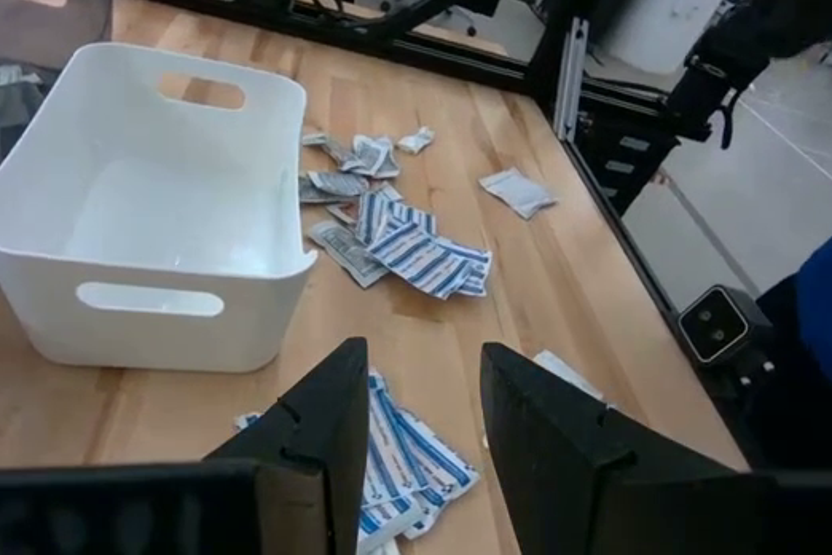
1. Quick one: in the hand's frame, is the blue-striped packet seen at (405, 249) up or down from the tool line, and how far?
5.4cm down.
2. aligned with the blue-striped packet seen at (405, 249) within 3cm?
No.
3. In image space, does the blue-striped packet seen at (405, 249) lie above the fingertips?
Yes.
